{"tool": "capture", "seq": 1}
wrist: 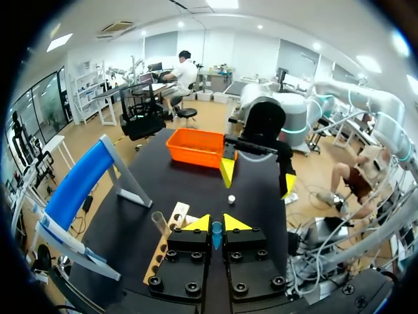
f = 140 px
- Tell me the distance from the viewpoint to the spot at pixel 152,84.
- 1.95 m
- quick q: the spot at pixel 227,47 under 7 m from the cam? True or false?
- true
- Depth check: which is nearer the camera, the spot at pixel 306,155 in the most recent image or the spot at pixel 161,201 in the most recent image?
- the spot at pixel 161,201 in the most recent image
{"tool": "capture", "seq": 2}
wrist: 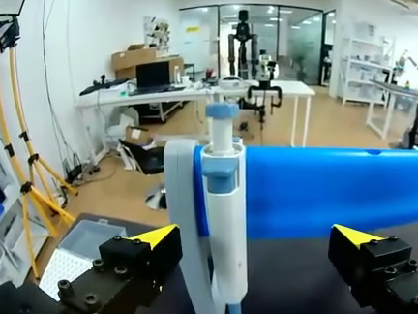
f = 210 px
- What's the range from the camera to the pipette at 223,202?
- 0.11 m
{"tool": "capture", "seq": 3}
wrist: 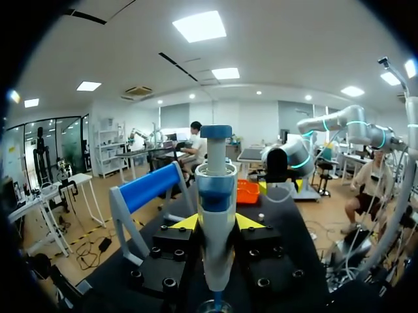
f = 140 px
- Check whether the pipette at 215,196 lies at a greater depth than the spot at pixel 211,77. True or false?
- false
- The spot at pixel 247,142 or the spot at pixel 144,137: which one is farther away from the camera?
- the spot at pixel 247,142
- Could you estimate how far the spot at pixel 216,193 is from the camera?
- 0.07 m
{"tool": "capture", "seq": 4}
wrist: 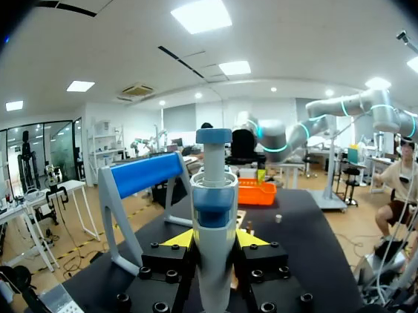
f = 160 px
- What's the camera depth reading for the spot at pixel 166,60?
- 2.53 m
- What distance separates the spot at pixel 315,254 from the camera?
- 0.30 m
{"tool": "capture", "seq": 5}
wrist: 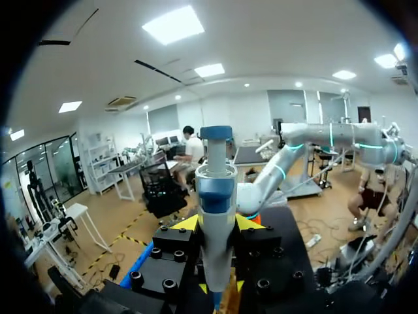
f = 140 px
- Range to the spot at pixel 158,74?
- 2.34 m
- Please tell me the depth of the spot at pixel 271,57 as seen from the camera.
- 2.04 m
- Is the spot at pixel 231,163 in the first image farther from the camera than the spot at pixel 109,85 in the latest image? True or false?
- false
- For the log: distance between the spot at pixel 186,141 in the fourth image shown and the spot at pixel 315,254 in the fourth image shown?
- 6.18 m
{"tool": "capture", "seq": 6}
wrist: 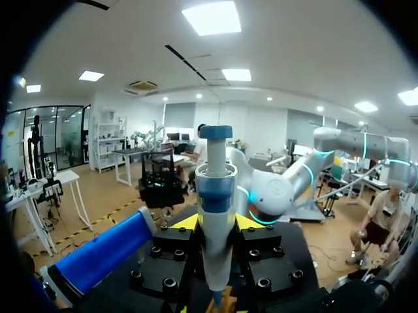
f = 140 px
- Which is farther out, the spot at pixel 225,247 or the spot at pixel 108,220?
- the spot at pixel 108,220
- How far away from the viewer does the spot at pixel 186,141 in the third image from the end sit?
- 6.29 m
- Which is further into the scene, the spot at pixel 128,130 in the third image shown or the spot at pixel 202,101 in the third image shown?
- the spot at pixel 202,101 in the third image shown
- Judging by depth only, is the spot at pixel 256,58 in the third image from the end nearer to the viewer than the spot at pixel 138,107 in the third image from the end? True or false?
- true
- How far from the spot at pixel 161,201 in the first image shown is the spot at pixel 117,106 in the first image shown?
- 4.48 m
